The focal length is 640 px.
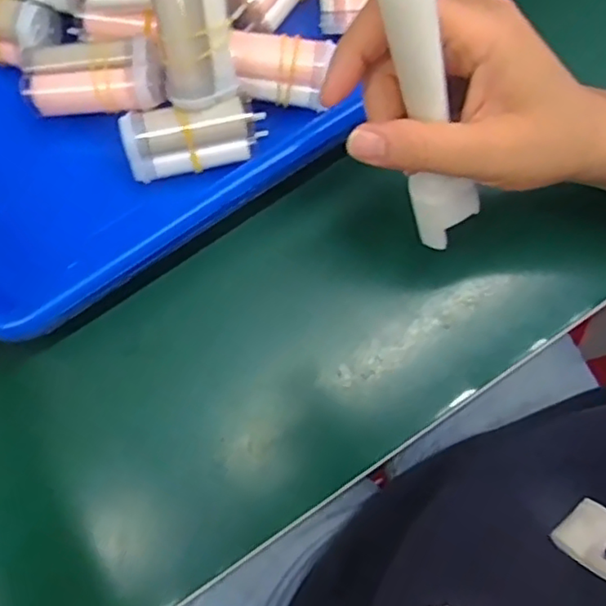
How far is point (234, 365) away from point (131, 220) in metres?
0.149

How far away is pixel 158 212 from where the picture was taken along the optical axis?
1.114 ft

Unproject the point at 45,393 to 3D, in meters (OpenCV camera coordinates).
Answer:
(-0.159, 0.056, 0.396)

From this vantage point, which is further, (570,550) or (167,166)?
(167,166)

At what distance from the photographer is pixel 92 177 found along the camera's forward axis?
363mm

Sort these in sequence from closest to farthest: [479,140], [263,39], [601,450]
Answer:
[479,140] < [601,450] < [263,39]

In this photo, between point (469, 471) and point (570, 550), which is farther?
point (469, 471)

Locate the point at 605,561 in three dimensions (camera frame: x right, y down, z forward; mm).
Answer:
(116, 99, 245)

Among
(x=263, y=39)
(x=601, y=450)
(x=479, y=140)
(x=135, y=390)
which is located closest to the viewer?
(x=479, y=140)

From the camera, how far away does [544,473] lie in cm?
28.7

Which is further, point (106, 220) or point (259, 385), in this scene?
point (259, 385)

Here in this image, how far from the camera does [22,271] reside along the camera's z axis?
331 mm

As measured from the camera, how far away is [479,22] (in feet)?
0.747

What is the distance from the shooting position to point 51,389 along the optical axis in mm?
397

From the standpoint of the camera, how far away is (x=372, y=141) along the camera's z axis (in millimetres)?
247

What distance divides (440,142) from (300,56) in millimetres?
118

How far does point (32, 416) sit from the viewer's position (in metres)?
0.393

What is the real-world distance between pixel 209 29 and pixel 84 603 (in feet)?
1.123

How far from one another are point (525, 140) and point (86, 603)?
36.7cm

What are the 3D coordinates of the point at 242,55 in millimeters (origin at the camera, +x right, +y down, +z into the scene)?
(-30, -126, 325)

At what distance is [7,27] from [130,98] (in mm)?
80

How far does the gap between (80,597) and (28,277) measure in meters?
0.208

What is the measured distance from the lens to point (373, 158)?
0.251 m
